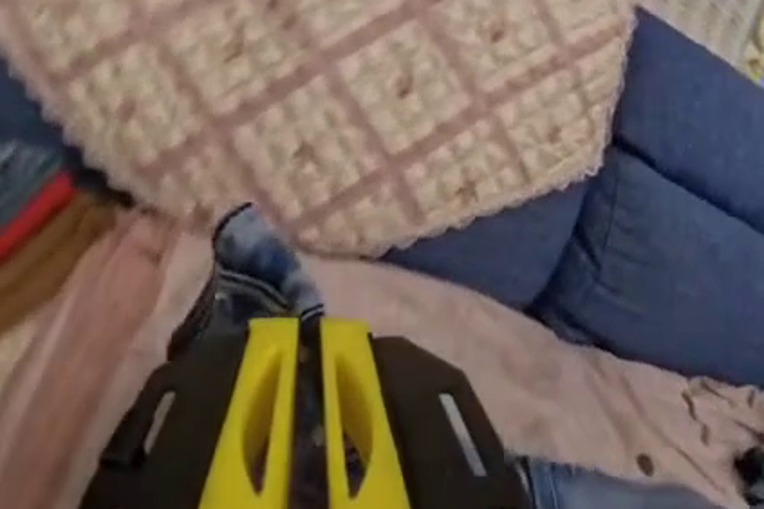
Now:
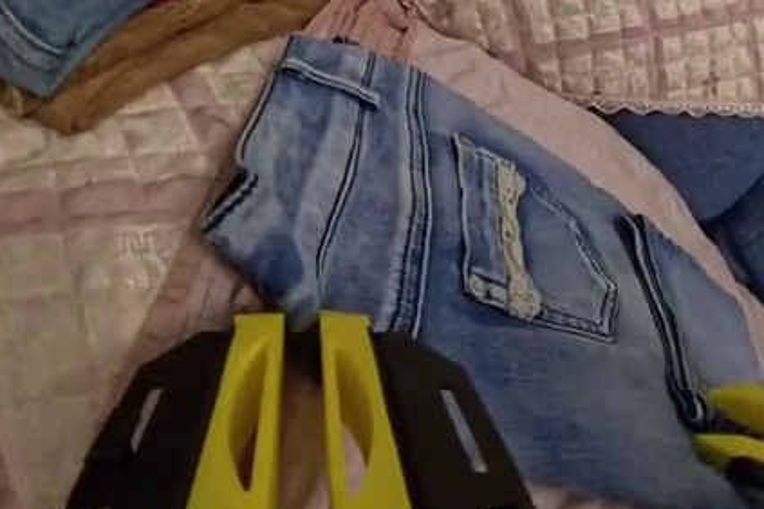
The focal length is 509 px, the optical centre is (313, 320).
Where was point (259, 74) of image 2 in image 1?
[8, 367]
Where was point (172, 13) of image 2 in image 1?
out of view
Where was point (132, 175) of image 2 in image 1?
out of view
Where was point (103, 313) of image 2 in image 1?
out of view
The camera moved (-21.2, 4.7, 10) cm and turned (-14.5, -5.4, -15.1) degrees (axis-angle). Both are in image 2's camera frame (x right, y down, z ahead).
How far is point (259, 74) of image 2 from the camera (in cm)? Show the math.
Match in image 1: (8, 367)
Lens distortion: too large to triangulate
Depth by eye ≈ 38.9 cm
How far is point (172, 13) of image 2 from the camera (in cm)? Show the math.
Match in image 1: out of view, so can't triangulate
Depth by eye ≈ 34.7 cm
